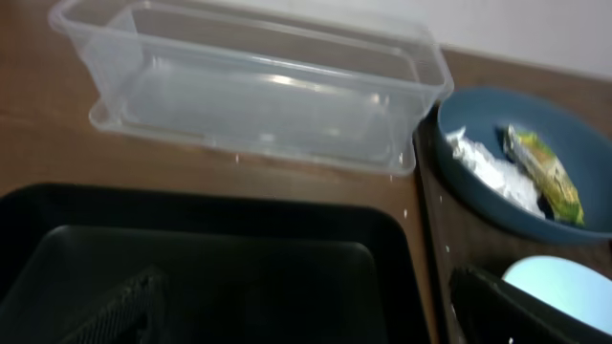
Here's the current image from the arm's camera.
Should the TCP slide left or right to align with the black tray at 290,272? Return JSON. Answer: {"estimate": "left"}
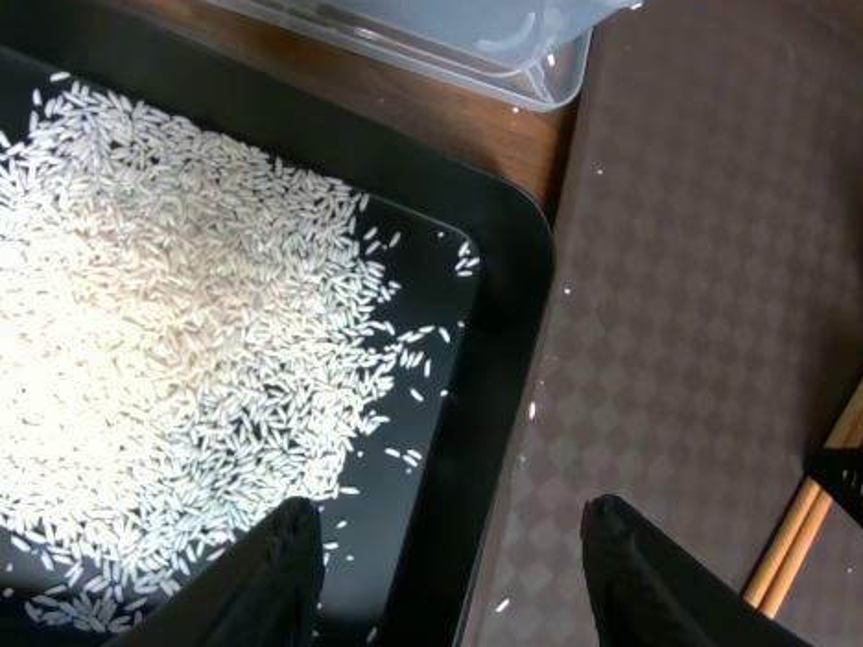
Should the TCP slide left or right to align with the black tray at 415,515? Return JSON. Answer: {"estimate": "left"}
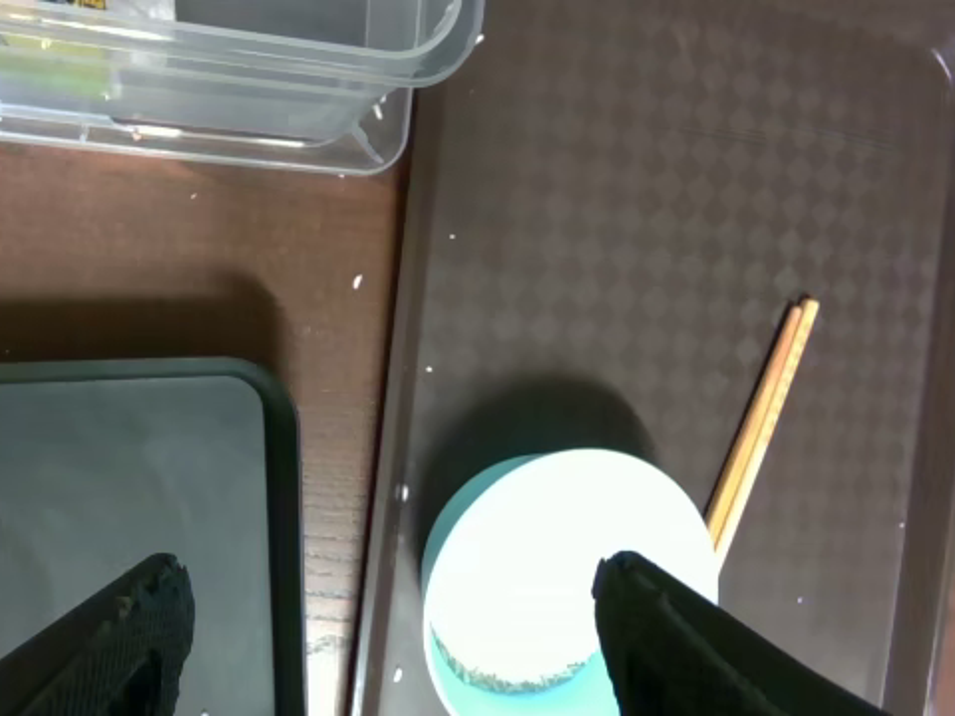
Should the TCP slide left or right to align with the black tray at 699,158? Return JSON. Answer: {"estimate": "right"}
